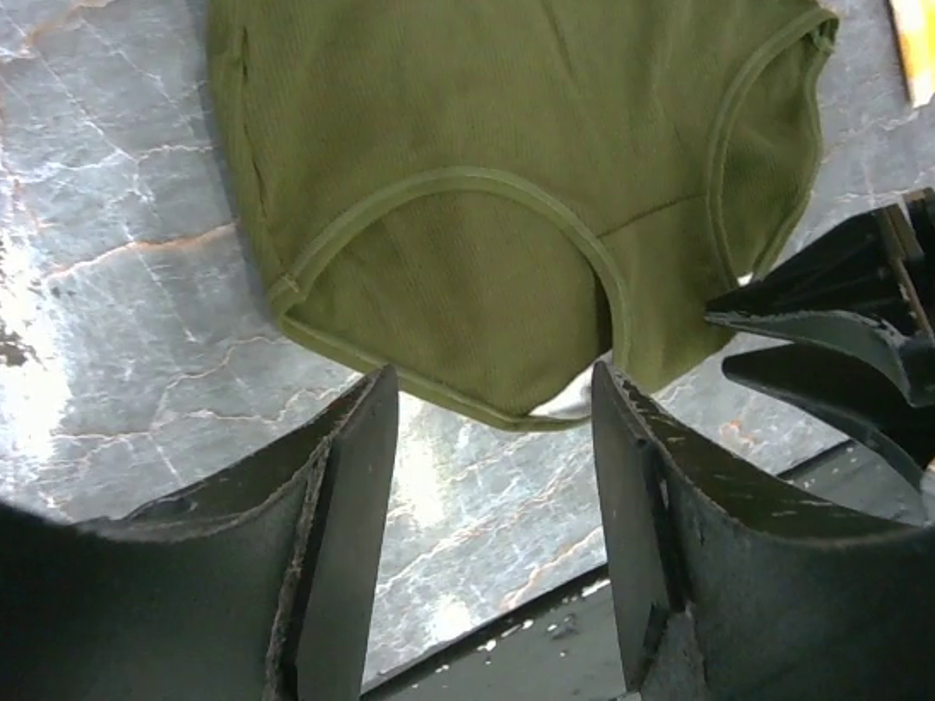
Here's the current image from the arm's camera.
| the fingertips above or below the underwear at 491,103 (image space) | Below. |
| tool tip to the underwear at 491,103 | 14 centimeters. |
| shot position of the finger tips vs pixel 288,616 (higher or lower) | Higher. |
